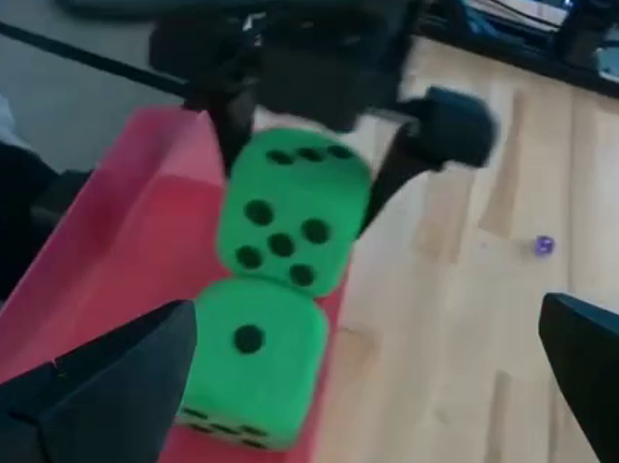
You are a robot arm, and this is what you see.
**Question:** Within the frame, could more equal-width items be lined up side by side to the right of the pink tray @ 125,259 than to its left?
1: no 2: yes
**Answer:** 2

**Question:** If the camera panned left, would the pink tray @ 125,259's distance from the centre of the view grow?
1: yes 2: no
**Answer:** 2

